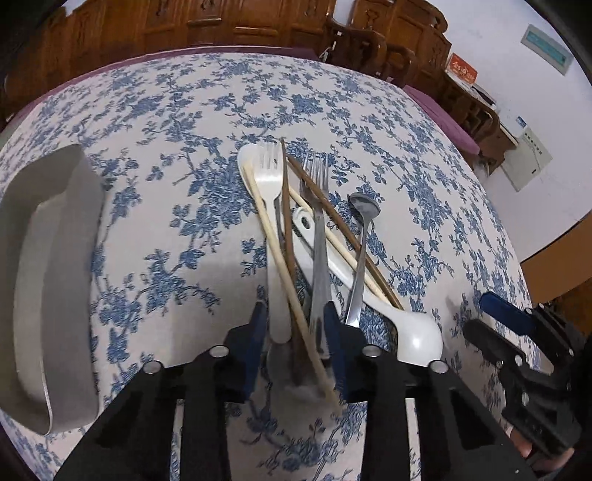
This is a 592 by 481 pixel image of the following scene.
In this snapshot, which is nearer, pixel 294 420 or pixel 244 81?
pixel 294 420

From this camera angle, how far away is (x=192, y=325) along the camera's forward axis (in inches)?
5.02

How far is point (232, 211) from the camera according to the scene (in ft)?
0.559

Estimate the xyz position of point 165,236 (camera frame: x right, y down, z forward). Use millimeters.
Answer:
(-96, -11, 148)

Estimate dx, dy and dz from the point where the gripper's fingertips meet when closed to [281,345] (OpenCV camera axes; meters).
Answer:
(-0.009, 0.025, 0.004)

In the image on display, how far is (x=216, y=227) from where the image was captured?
161mm

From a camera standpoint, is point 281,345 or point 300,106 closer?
point 281,345

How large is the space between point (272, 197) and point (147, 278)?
0.365 ft

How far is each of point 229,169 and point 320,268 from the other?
0.389 ft

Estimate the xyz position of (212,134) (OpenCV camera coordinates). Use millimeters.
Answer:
(-87, -123, 206)

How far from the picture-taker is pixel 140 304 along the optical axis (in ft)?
0.403

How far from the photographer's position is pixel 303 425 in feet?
0.375

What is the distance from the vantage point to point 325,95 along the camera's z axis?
0.309m

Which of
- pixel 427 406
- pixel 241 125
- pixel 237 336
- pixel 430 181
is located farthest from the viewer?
pixel 430 181

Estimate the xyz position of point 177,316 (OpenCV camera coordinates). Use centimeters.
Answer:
(-7.5, 4.1, 12.7)

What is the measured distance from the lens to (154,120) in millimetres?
201

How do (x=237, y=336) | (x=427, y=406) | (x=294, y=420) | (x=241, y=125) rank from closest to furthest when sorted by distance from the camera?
(x=427, y=406) < (x=237, y=336) < (x=294, y=420) < (x=241, y=125)

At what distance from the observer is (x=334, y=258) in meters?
0.173

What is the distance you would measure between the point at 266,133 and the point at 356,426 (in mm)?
280

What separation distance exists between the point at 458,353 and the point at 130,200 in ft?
1.082

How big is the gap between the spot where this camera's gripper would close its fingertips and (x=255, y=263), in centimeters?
4.7

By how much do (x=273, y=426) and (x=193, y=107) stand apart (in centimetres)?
33.4

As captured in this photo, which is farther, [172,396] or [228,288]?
[228,288]

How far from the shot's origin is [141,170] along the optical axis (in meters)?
0.168

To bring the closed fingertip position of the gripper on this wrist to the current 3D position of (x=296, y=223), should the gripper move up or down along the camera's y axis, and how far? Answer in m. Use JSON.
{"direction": "up", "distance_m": 0.055}

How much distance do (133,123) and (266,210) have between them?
0.219 metres

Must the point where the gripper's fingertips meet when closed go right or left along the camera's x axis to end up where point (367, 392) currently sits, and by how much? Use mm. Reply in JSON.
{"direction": "right", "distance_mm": 24}
